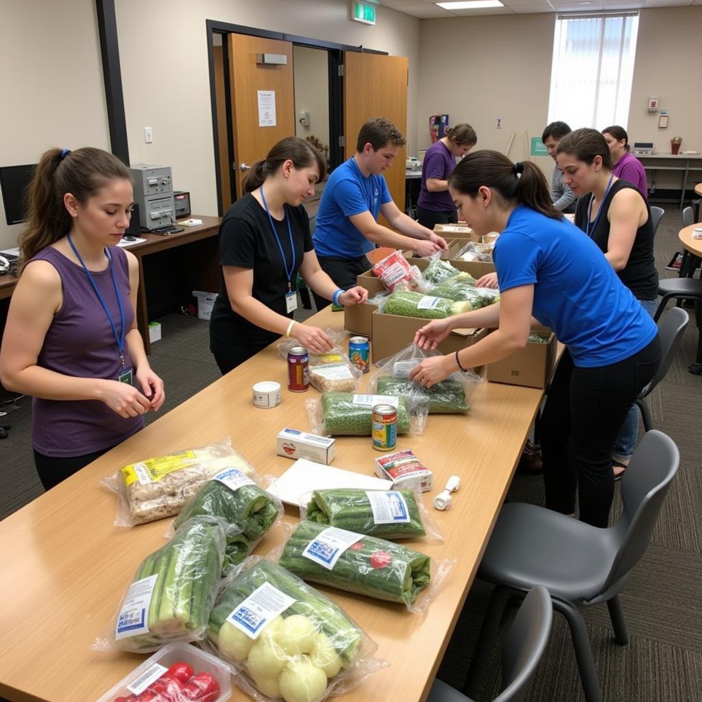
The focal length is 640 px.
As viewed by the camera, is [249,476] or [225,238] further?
[225,238]

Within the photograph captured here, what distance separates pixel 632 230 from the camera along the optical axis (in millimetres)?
2447

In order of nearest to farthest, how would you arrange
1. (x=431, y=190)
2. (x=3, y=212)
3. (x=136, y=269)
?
(x=136, y=269) → (x=3, y=212) → (x=431, y=190)

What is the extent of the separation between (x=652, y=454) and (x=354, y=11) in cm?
715

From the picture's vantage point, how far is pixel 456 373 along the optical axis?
76.2 inches

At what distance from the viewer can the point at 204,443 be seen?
1.68 meters

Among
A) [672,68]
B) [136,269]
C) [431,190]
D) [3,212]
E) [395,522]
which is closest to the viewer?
[395,522]

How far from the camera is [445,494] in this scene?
143 cm

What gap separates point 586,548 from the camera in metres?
1.72

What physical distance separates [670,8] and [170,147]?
315 inches

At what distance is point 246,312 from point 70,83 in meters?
2.95

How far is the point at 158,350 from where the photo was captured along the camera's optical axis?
15.0ft

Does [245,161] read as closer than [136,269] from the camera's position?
No

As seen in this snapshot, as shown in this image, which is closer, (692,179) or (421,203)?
(421,203)

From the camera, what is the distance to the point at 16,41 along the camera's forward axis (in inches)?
147

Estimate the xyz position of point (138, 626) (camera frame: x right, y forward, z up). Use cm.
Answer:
(-33, 98, -42)

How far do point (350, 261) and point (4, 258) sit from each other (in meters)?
1.94

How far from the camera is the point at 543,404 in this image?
2.71 meters

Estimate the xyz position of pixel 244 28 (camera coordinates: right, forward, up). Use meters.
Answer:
(-0.92, 5.52, 2.80)

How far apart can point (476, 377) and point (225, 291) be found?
3.02 feet

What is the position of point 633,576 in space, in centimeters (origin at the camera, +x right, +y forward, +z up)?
(104, 233, -83)

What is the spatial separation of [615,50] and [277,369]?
31.5 feet

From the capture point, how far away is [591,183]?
8.22 feet
